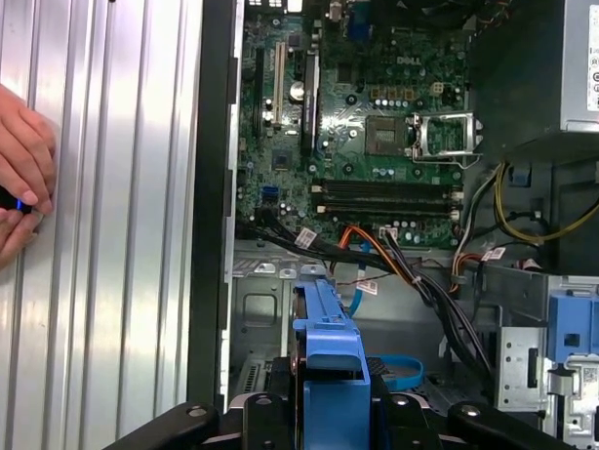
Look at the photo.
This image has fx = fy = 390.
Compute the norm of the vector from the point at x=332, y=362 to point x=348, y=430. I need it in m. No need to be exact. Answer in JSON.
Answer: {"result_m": 0.02}
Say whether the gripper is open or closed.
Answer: The gripper is closed around a blue part.
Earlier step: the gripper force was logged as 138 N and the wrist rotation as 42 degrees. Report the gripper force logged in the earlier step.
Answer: The logged gripper force was 138 N.
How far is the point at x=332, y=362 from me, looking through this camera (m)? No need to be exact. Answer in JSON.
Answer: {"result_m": 0.12}
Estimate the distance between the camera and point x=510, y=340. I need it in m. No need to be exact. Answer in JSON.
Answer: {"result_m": 0.27}
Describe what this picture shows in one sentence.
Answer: A gripper holds a blue plastic part over an open Dell desktop computer with a green motherboard and cables, while a person's hands rest near a ridged metal surface on the left.
